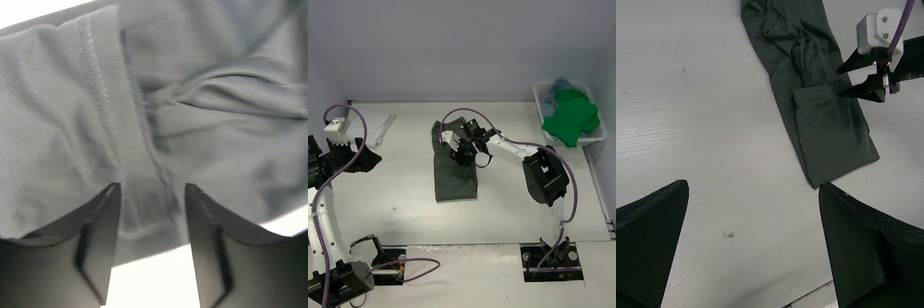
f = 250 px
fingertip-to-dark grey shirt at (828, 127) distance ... 35.0 cm
